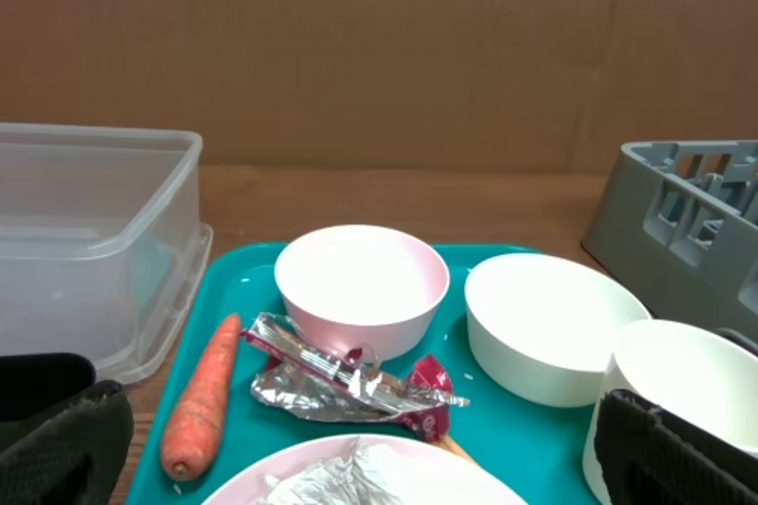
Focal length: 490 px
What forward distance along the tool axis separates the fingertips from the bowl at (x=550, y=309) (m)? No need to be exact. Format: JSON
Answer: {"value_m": 0.23}
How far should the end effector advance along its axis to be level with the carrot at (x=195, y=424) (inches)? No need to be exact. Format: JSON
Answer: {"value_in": 4}
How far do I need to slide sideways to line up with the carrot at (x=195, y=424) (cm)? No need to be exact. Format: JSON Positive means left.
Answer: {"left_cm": 9}
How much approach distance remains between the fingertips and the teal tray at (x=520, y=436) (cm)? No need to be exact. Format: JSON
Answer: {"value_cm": 13}
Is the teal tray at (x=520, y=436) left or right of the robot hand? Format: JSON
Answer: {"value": "right"}
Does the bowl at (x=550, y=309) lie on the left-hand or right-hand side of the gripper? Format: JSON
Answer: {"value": "right"}
